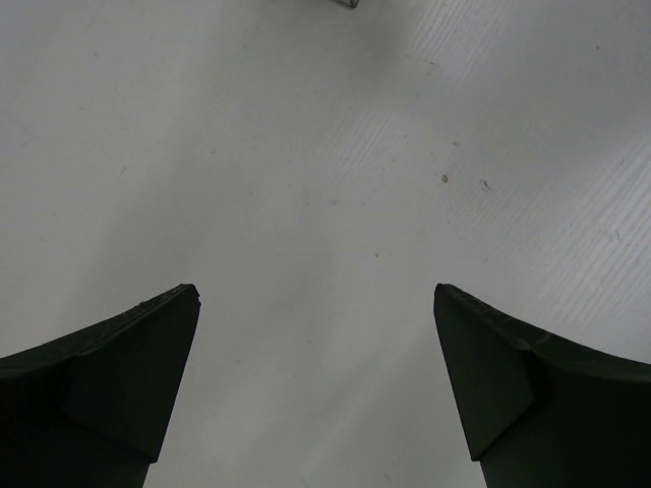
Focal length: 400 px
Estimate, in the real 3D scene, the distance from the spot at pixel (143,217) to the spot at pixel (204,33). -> About 15.1 centimetres apart.
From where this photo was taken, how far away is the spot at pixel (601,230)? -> Roughly 25.7 centimetres from the viewpoint.
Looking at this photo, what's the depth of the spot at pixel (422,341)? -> Somewhere near 28.3 centimetres.
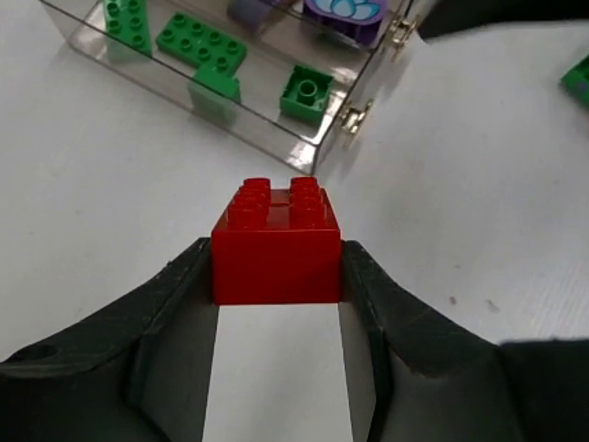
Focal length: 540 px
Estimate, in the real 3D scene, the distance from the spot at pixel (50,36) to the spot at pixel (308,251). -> About 36.2 centimetres apart.
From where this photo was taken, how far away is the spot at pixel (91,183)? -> Roughly 38.0 centimetres from the viewpoint.
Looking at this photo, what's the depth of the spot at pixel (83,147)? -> Somewhere near 38.6 centimetres.
